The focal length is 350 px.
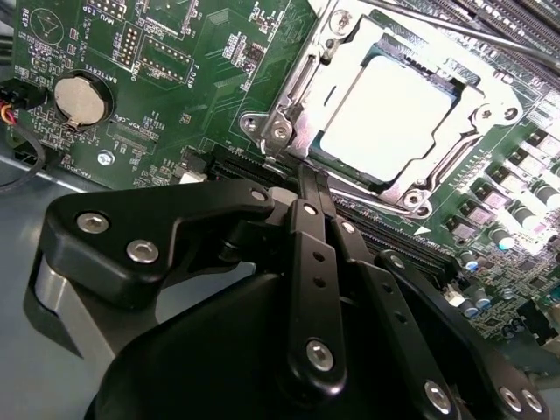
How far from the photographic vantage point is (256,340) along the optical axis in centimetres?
6.9

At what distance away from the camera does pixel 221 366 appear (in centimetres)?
6.1

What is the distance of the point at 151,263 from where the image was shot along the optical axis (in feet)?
0.23

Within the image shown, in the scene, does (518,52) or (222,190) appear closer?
(222,190)

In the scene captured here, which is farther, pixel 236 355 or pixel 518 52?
pixel 518 52

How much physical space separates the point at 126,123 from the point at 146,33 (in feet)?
0.13

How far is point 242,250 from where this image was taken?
0.353 ft

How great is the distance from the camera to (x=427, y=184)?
15.9cm

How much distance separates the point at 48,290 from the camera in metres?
0.07

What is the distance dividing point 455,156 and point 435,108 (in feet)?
0.09

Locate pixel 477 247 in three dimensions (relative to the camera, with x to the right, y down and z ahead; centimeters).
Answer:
(10.6, 2.1, 18.3)

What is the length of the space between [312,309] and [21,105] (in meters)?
0.14

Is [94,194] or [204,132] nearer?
[94,194]

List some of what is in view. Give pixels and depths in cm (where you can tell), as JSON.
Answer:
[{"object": "cpu cover", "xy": [476, 92], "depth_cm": 13.3}, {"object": "thin wire lever", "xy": [456, 28]}]

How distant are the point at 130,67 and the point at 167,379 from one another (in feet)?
0.41

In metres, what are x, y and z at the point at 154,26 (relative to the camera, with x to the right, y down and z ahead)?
(-0.047, -0.068, 0.130)

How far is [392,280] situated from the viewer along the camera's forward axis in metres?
0.10

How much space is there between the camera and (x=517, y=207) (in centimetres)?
16.8
